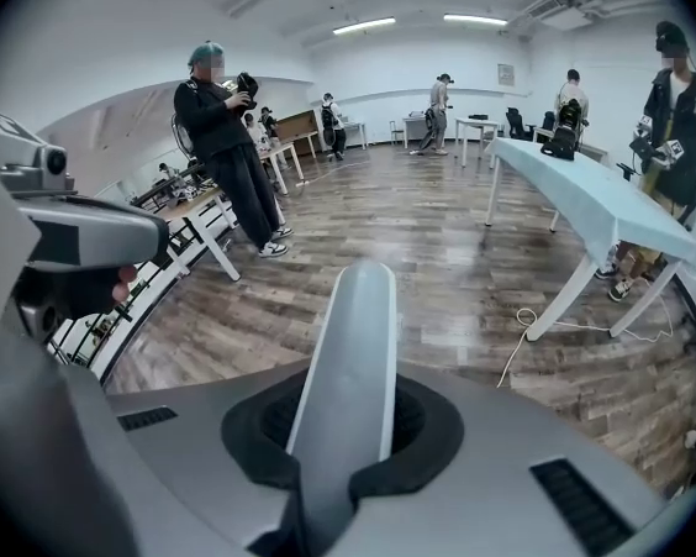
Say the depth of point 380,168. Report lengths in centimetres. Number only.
293.3

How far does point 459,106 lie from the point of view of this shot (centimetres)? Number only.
319.4

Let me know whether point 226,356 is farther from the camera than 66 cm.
Yes

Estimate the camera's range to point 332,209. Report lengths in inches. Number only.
83.1

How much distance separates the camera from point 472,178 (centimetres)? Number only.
214.8

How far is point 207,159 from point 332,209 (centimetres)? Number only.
139.7

